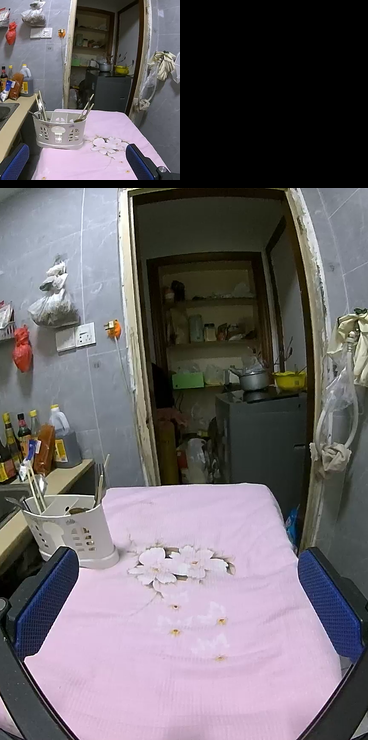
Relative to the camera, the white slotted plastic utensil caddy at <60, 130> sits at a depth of 36.1 centimeters.
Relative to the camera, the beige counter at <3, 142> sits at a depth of 33.5 centimeters.
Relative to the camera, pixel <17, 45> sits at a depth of 77.1 centimeters.
